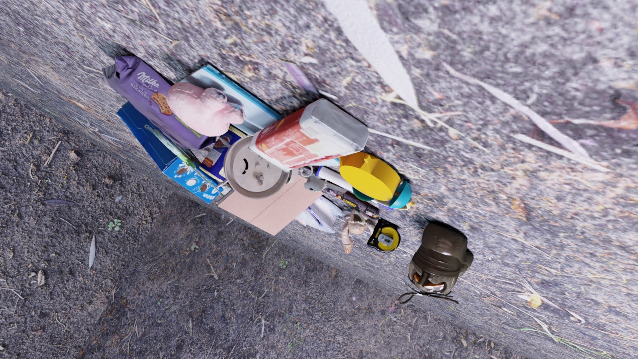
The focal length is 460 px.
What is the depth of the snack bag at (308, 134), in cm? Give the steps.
Opposite edges: (250, 149), (358, 119)
Actual size across the view ≈ 14.9 cm
Size in the image = √((358 − 250)² + (149 − 119)²) = 112 px
Distance from the camera = focal length × actual size / size in the image = 460 × 14.9 / 112 = 61.2 cm
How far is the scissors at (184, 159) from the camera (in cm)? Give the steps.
Opposite edges: (151, 130), (220, 188)
Actual size across the view ≈ 15.8 cm
Size in the image = √((220 − 151)² + (188 − 130)²) = 90 px
Distance from the camera = focal length × actual size / size in the image = 460 × 15.8 / 90 = 80.8 cm
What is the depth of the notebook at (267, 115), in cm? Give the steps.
Opposite edges: (193, 72), (319, 165)
Actual size across the view ≈ 24.4 cm
Size in the image = √((319 − 193)² + (165 − 72)²) = 157 px
Distance from the camera = focal length × actual size / size in the image = 460 × 24.4 / 157 = 71.5 cm
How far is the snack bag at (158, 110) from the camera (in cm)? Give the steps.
Opposite edges: (114, 58), (210, 144)
Actual size across the view ≈ 21.8 cm
Size in the image = √((210 − 114)² + (144 − 58)²) = 129 px
Distance from the camera = focal length × actual size / size in the image = 460 × 21.8 / 129 = 77.7 cm
